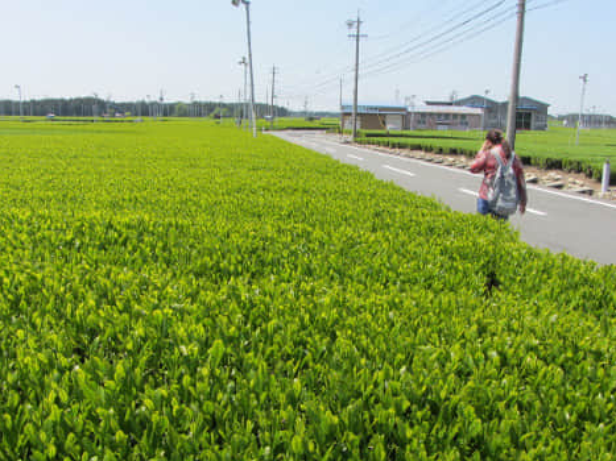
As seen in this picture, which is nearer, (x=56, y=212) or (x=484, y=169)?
(x=56, y=212)

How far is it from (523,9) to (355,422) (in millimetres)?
25297

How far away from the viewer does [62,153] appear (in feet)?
56.4

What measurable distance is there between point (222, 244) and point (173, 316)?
1.89 metres

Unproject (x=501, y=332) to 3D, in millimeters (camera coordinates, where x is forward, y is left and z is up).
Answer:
(3195, -1124, -595)

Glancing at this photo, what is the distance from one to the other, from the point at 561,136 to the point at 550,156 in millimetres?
57285

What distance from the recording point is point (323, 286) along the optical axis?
3912 mm

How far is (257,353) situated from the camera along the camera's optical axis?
2.71m

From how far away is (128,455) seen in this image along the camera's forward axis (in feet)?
6.40

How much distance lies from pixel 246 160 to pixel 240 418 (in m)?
13.4

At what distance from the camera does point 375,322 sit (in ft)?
10.6

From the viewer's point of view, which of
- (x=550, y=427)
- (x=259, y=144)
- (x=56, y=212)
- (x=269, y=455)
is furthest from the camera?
(x=259, y=144)

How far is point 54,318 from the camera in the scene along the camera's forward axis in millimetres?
3219

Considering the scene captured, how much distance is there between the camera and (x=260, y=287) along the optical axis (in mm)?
3992

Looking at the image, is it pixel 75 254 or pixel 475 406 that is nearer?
pixel 475 406

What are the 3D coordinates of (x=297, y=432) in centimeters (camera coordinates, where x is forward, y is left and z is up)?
(202, 4, -75)

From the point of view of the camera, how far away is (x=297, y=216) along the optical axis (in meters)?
6.75

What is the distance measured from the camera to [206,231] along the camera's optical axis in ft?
18.6

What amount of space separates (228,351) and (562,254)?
155 inches

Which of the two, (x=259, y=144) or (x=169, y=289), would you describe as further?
(x=259, y=144)

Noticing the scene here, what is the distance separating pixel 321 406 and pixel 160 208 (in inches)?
215

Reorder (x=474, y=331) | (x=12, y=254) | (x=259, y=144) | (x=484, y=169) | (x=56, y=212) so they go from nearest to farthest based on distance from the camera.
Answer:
(x=474, y=331), (x=12, y=254), (x=56, y=212), (x=484, y=169), (x=259, y=144)

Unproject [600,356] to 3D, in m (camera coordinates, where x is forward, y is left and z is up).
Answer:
(3.03, -1.60, -0.69)
